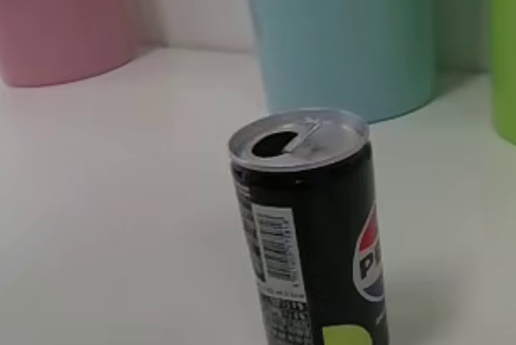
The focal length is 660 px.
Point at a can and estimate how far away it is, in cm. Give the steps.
Position in the image: (306, 202)
Opposite edges: (251, 258), (378, 242)
Size in pixels = sqrt((378 - 251)^2 + (258 - 242)^2) = 128 px
Actual size ≈ 4.8 cm
Distance from the camera = focal length * actual size / size in pixels = 660 * 4.8 / 128 = 24.8 cm
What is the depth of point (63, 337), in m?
0.319
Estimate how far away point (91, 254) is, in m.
0.386
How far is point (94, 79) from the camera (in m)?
0.716
